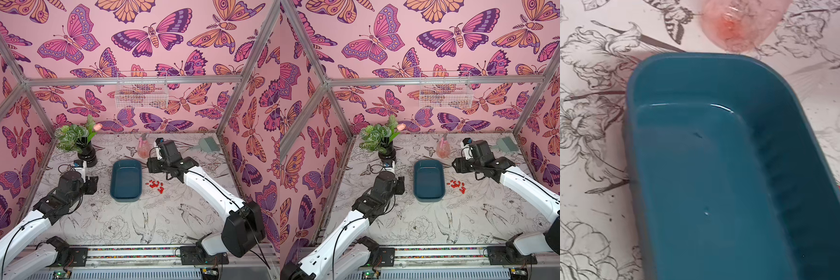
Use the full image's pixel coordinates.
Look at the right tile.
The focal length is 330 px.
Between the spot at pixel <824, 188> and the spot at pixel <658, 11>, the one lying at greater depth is the spot at pixel <658, 11>.
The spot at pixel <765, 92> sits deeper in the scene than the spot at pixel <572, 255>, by 10.6 centimeters.
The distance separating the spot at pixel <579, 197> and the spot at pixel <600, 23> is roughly 19.4 centimeters.
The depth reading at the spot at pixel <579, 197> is 26.9 centimeters.
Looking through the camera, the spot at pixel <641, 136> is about 31.8 centimeters away.
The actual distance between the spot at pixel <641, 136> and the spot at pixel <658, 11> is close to 16.8 centimeters.
